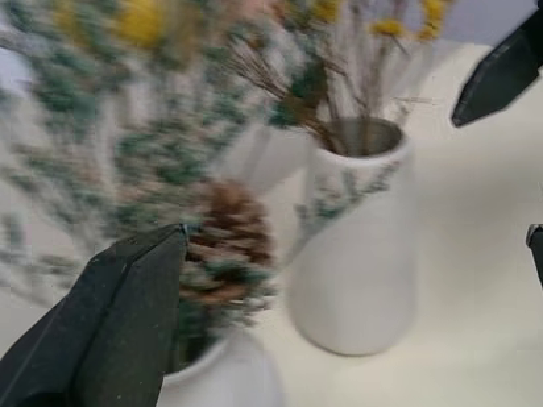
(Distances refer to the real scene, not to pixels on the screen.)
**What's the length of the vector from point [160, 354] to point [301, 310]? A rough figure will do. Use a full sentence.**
The segment joining point [160, 354] and point [301, 310] has a length of 0.23 metres.

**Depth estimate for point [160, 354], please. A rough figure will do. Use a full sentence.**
In this image, the depth of point [160, 354] is roughly 0.09 metres.

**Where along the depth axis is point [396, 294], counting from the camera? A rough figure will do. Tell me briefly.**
From the lens, point [396, 294] is about 0.30 metres away.

